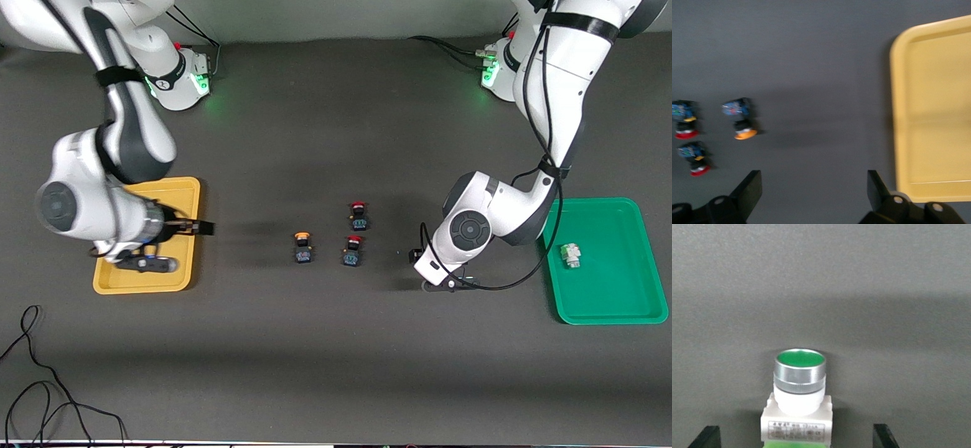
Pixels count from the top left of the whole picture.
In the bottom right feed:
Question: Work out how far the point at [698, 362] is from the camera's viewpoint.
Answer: It's roughly 0.166 m from the lens.

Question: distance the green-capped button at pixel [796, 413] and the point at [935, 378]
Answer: They're about 0.084 m apart.

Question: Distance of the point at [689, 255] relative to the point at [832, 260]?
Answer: That's roughly 0.077 m.

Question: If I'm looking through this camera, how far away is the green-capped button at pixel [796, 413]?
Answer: About 0.148 m from the camera.

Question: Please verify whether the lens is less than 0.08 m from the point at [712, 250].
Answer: No.

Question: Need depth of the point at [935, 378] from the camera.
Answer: Depth: 0.167 m.

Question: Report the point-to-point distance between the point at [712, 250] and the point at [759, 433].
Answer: About 0.113 m, straight-line.

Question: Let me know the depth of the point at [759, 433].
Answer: That's 0.179 m.

